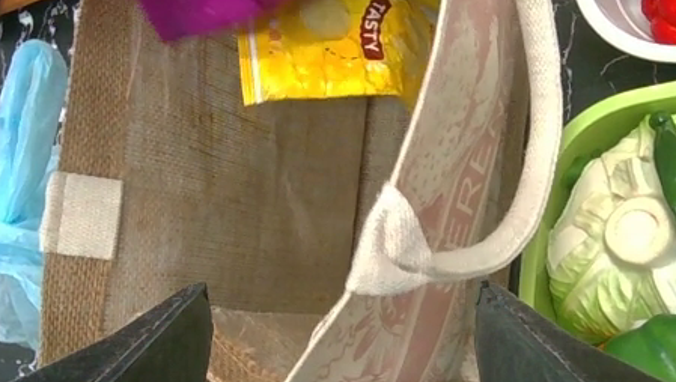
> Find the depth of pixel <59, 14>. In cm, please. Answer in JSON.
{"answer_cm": 72.0}
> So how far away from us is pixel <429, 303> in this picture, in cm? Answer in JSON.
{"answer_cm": 29.8}
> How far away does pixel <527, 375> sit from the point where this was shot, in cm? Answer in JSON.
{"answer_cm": 10.3}
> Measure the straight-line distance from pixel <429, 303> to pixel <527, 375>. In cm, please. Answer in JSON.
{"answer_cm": 19.6}
